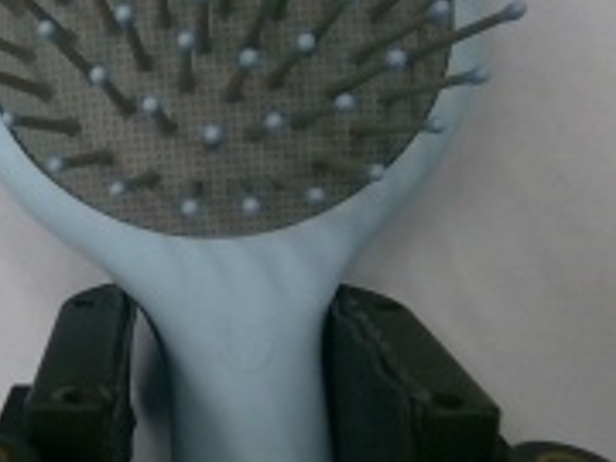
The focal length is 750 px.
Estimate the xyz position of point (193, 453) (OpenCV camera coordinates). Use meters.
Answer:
(-0.013, 0.026, 0.083)

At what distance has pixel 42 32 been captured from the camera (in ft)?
0.256

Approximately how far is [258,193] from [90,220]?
0.019 meters

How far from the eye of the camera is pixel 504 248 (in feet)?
0.392

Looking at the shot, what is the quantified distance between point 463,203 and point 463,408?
0.053 meters

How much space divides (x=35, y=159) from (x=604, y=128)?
86mm

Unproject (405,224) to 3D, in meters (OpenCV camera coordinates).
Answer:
(0.014, -0.001, 0.118)

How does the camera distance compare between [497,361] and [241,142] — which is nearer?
[241,142]

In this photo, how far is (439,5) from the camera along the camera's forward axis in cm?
8.5

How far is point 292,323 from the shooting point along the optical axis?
0.086 meters

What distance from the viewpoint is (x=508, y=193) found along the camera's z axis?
0.121m

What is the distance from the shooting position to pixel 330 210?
0.285 ft

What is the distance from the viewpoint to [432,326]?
0.381 ft

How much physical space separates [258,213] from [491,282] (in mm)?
48

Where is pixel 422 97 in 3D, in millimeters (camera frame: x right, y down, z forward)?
(12, -15, 89)

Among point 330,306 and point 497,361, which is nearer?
point 330,306

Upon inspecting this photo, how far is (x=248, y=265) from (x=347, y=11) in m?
0.030

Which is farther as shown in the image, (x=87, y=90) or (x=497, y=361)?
(x=497, y=361)

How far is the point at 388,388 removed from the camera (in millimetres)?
75

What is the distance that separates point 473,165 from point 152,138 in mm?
56

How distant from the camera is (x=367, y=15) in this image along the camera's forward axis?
88 millimetres
